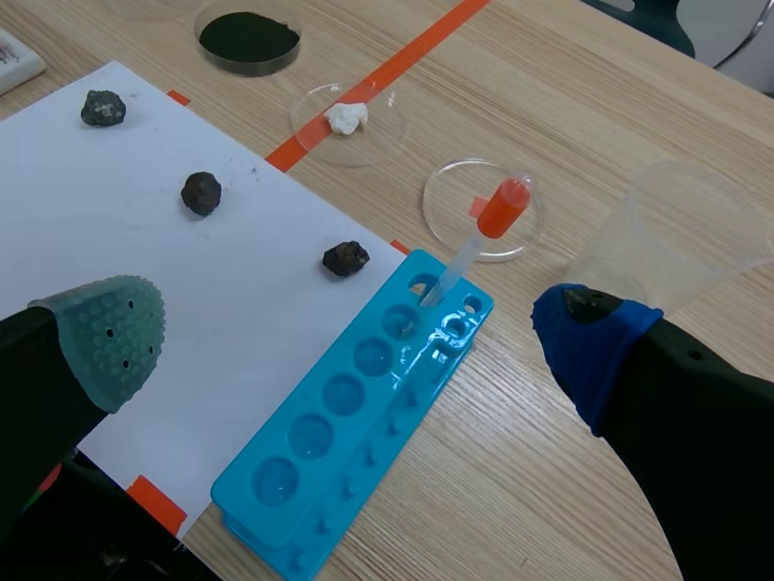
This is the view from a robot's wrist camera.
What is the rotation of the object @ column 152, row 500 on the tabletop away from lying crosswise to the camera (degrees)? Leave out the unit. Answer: 36
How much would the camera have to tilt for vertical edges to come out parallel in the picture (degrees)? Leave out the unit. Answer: 63
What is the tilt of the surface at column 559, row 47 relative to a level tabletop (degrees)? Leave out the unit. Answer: 0
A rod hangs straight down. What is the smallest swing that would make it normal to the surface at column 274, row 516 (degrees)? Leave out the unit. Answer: 5
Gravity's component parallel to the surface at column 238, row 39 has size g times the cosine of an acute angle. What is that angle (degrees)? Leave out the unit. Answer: 86
